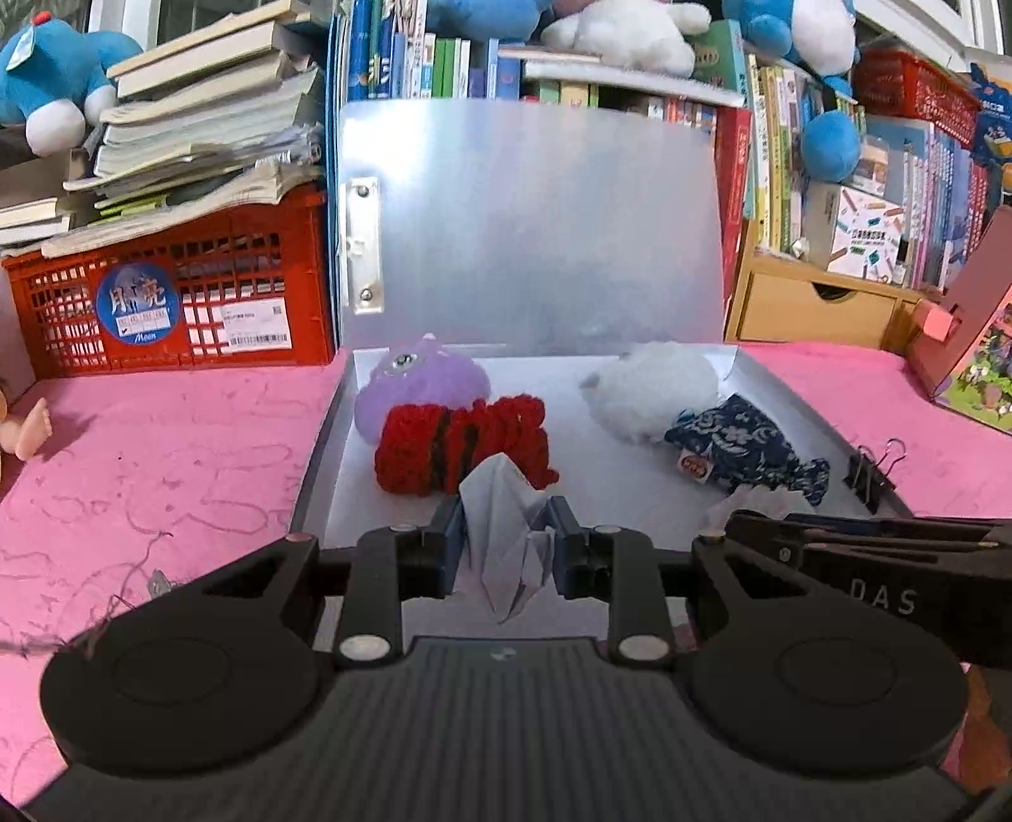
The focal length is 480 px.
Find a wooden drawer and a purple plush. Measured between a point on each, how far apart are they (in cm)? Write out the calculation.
Wooden drawer: pixel (816, 310), depth: about 41.6 cm
Purple plush: pixel (420, 386), depth: about 25.8 cm
Offset across the image: about 38.4 cm
Depth offset = 41.6 - 25.8 = 15.8 cm
Distance = sqrt(offset across the image^2 + depth offset^2) = sqrt(38.4^2 + 15.8^2) = 41.5 cm
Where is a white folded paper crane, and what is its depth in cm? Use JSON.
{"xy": [506, 544], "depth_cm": 13.7}
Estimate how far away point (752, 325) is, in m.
0.424
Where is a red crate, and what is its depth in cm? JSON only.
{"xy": [171, 296], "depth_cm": 32.7}
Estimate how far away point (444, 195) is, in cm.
32.4
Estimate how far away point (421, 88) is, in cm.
30.3
